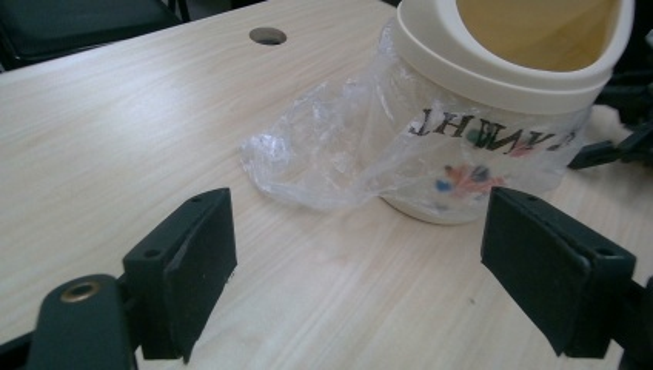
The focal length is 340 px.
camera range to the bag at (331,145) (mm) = 292
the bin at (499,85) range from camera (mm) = 174
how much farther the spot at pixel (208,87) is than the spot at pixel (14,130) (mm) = 74
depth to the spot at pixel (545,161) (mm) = 216
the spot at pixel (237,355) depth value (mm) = 195
